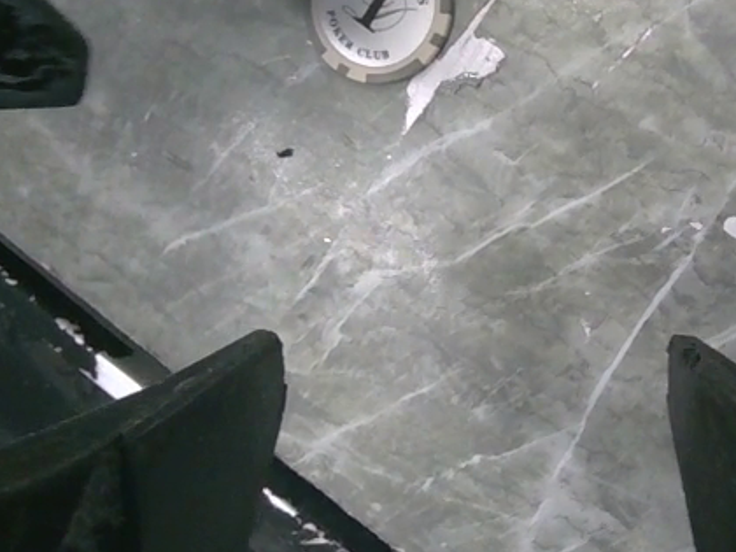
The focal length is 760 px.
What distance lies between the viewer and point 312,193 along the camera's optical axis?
216 millimetres

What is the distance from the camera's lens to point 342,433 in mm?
227

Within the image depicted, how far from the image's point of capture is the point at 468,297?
205mm

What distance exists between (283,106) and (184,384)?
11.4 centimetres

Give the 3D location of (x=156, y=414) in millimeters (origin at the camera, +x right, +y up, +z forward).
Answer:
(-27, -18, 105)

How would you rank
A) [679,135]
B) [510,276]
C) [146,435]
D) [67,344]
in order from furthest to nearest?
[67,344] → [510,276] → [679,135] → [146,435]

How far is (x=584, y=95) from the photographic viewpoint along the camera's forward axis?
0.18 meters

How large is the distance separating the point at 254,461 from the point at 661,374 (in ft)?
0.36

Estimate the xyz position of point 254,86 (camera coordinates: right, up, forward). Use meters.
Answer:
(-0.030, 0.052, 0.216)

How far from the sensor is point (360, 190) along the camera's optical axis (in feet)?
0.69

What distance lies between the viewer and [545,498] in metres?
0.21

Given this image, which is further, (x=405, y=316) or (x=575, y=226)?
(x=405, y=316)

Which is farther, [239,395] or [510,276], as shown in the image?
[510,276]

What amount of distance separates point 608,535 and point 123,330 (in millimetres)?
156

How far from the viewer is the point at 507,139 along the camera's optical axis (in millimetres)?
193

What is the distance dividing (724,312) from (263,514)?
148 millimetres

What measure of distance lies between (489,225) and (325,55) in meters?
0.06

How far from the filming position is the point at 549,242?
0.637ft

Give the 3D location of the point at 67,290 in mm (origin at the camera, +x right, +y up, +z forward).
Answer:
(-91, -4, 253)

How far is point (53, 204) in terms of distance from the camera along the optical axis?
0.810 feet

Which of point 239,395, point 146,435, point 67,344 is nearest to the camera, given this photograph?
point 146,435

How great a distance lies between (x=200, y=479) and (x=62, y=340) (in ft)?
0.51

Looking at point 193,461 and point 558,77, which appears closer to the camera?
point 193,461
